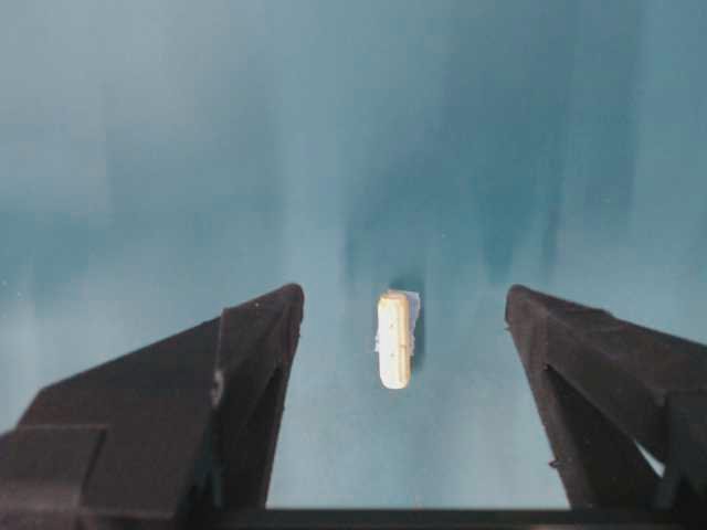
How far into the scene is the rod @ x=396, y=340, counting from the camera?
~15.5 cm
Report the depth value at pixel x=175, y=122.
~16.2 cm
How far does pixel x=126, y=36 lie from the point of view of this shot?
~15.8 cm
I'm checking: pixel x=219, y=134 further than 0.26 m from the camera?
no
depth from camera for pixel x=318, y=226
~16.3 cm
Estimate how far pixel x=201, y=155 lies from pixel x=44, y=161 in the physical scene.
~3.7 cm
